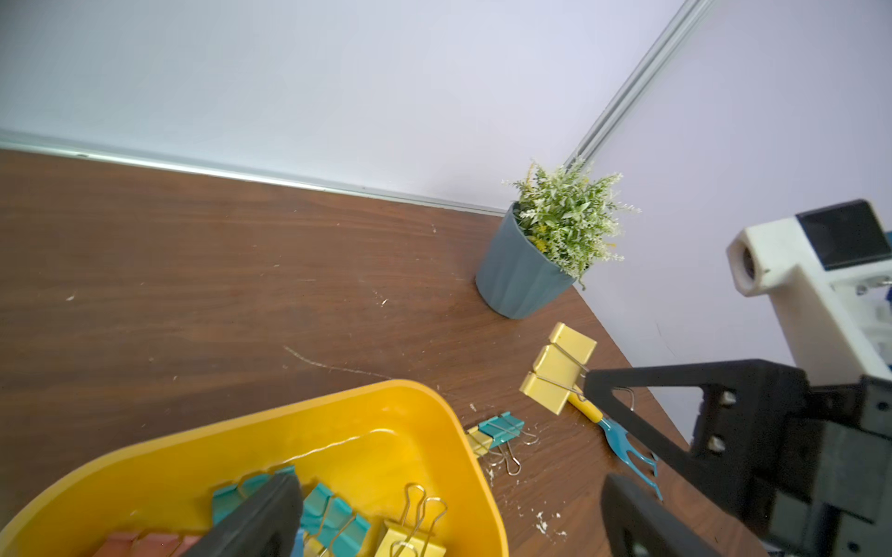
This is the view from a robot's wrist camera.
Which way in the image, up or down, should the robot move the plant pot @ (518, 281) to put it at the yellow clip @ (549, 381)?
down
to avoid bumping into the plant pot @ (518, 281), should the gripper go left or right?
left
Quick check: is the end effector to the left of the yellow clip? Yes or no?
yes
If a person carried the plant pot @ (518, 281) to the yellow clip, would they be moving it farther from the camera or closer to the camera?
closer
